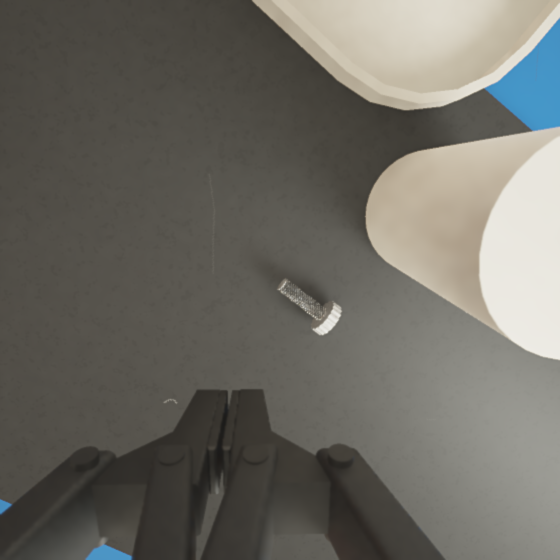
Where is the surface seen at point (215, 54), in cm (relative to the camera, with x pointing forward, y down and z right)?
(13.6, -8.1, -2.3)

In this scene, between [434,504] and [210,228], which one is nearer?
[210,228]

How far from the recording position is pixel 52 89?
13.5cm

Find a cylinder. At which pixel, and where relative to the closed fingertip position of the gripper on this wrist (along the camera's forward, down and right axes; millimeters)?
(480, 230), offset (-19, -42, 52)

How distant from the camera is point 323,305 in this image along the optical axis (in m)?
0.163

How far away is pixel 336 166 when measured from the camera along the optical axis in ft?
0.487

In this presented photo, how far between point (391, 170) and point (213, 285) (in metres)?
0.083

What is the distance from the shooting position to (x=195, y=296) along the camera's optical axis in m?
0.158

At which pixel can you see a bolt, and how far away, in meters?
(320,313), 0.153 meters

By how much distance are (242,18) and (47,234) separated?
0.108 m

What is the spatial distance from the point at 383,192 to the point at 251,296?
6.7 cm

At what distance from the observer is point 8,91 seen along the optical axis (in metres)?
0.135

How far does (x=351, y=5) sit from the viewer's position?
0.132 meters

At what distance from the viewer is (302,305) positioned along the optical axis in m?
0.152

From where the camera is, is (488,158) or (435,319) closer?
(488,158)

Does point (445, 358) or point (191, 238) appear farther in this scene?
point (445, 358)

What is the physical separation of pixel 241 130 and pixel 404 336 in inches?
4.35

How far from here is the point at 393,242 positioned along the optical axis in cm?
12.6

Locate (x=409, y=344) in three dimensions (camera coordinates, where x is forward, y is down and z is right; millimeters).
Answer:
(170, 29, 58)
